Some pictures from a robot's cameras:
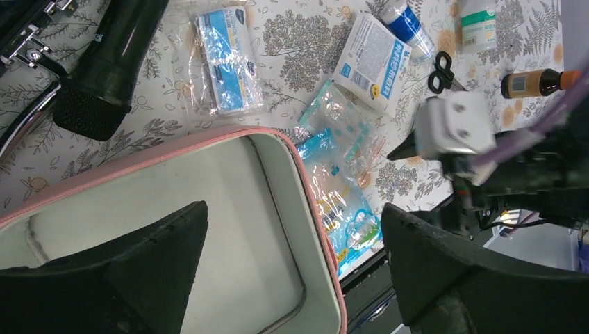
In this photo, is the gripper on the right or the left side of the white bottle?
left
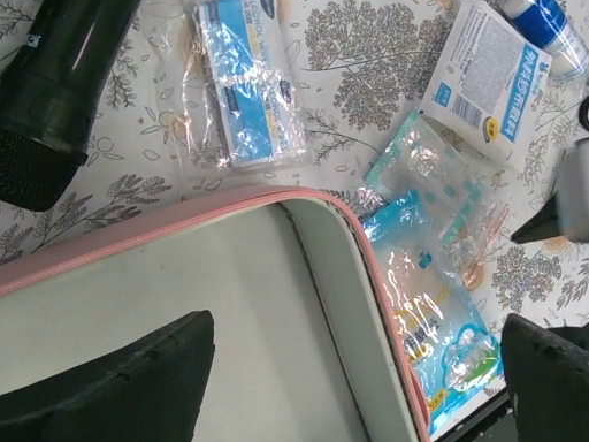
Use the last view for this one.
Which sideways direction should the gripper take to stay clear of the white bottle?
left
